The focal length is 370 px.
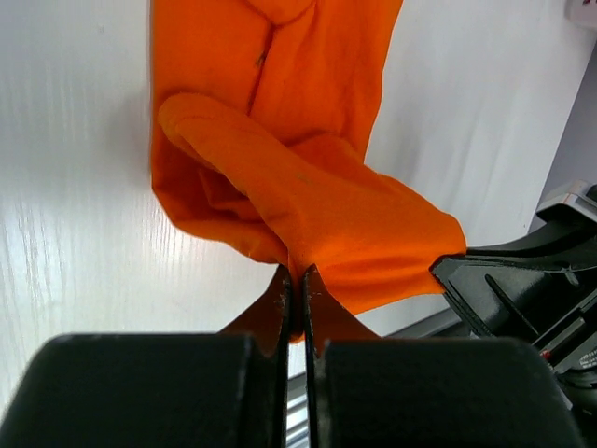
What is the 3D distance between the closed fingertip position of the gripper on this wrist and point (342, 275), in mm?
30

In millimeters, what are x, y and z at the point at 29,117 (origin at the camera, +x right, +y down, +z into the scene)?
(-120, -48, 158)

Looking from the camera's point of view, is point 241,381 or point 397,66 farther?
point 397,66

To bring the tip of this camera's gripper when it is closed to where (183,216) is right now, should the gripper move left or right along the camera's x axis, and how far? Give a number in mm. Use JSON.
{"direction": "left", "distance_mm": 63}

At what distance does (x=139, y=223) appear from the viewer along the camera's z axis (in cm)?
20.5

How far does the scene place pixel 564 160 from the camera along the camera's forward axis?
62.7 cm

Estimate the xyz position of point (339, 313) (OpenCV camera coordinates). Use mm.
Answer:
(10, 22, 94)

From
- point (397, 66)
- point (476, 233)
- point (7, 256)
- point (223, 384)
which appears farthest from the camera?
point (476, 233)

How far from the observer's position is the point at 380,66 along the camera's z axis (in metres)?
0.261

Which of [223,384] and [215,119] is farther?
[215,119]

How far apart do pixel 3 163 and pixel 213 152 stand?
9.1 centimetres

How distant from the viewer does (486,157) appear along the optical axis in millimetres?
439

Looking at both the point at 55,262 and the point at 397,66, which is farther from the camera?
the point at 397,66

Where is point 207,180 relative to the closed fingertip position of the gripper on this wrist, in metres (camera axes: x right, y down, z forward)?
(-0.051, -0.044, 0.054)

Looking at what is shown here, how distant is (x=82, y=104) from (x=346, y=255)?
14.1 cm

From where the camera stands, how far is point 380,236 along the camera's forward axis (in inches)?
6.81

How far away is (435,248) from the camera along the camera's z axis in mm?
204

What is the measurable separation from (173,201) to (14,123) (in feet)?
0.249

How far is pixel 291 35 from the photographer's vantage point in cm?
21.6

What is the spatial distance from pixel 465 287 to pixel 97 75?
0.761 feet

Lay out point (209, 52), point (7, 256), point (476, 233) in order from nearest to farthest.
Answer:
point (7, 256) → point (209, 52) → point (476, 233)

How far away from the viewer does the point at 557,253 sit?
8.74 inches

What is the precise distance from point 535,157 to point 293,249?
547mm

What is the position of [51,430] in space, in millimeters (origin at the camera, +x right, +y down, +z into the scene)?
(-20, 16, 29)

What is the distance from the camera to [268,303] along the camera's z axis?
0.101 metres

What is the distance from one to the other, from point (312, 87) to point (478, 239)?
14.73 inches

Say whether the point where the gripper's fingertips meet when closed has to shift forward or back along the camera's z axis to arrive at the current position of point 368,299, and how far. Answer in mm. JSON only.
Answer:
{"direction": "forward", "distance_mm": 37}
